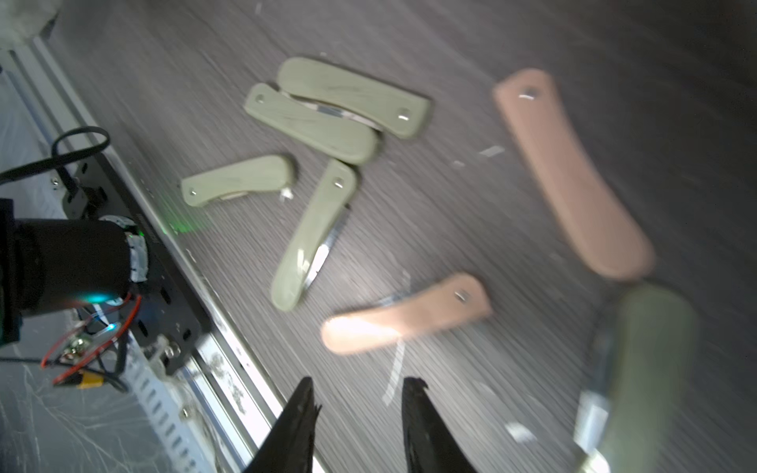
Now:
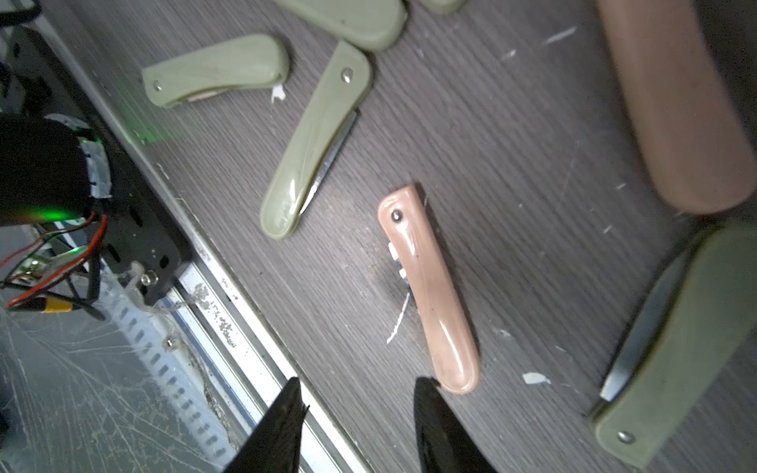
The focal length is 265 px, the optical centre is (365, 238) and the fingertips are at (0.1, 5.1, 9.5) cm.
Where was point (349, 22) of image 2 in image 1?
[337, 147]
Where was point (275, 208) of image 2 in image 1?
[283, 284]
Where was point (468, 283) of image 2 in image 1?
[450, 343]
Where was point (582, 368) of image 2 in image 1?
[559, 420]
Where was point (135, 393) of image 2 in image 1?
[146, 468]
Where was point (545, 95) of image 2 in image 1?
[488, 191]
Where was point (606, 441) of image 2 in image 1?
out of view
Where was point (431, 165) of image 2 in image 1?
[408, 245]
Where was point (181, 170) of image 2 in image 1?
[207, 254]
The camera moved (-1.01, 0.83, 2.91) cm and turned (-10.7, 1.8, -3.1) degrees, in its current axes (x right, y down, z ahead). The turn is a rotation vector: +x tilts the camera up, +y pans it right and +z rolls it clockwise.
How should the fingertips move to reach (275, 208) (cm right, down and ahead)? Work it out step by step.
Match in image 1: (283, 284)
Lens distortion: small, but non-square pixels can throw off triangulation
Depth by eye ≈ 14.8 cm
Right of the camera = (x - centre x) * depth / focal length = (275 - 365) * 14.8 / 265 = -5.0 cm
Down from the camera = (y - centre y) * depth / focal length = (208 - 238) * 14.8 / 265 = -1.7 cm
From the fingertips = (right, down, depth) - fingertips = (-5.0, -1.7, 14.8) - (0.1, 5.1, 9.5) = (-5.1, -6.8, 5.3) cm
Would the fingertips close on that exact spot? no
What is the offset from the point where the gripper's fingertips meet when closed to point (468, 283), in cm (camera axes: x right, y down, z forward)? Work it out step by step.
Match in image 1: (450, 343)
Lens distortion: small
Without the rotation = (450, 343) rotated by (10.7, -1.8, 3.1) degrees = (432, 292)
Disparity in x = 432 - 468 = -36 px
Pixels from centre = 432 - 365 = 67 px
Depth = (focal length * move right - pixels from centre * move ahead) / disparity = (265 * (-1.01) - 67 * 2.91) / (-36) = (-267.65 - 194.97) / (-36) = -462.62 / (-36) = 12.9 cm
Right of the camera ≈ 5.0 cm
Down from the camera ≈ 2.0 cm
From the fingertips = (right, down, depth) - fingertips = (5.0, 2.0, 12.9) - (0.1, 5.1, 9.5) = (4.9, -3.1, 3.4) cm
Would the fingertips close on that exact spot? no
